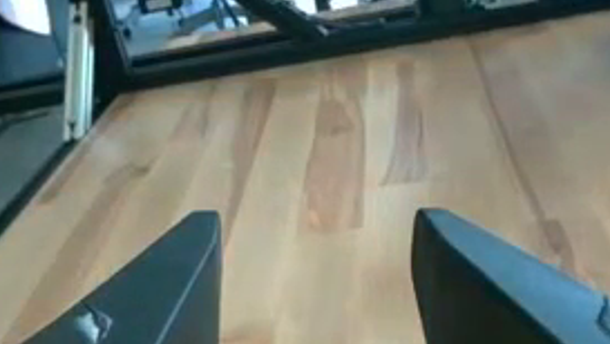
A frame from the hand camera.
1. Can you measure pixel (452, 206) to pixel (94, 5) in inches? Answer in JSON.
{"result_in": 19.3}
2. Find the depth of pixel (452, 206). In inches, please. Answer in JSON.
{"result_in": 17.6}
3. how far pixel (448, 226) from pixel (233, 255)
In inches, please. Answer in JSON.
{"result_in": 14.0}
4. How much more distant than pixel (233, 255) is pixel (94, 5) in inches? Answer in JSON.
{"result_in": 12.5}
